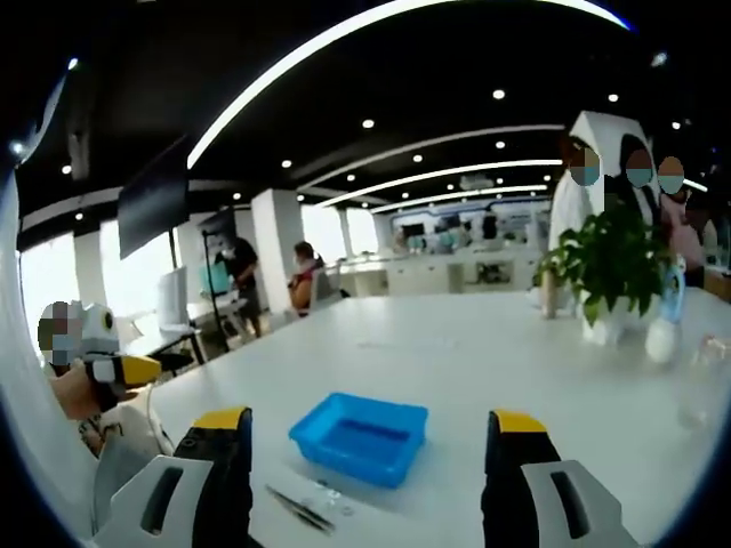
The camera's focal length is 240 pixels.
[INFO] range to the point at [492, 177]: 162in.
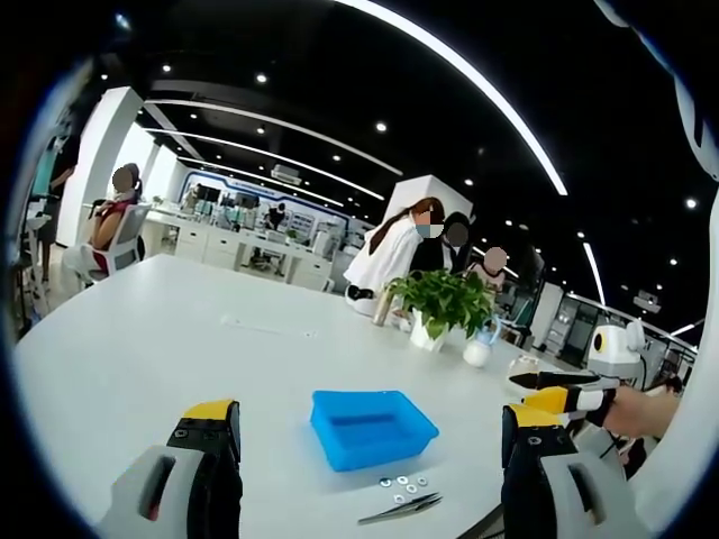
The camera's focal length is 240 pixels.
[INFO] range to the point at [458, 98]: 60in.
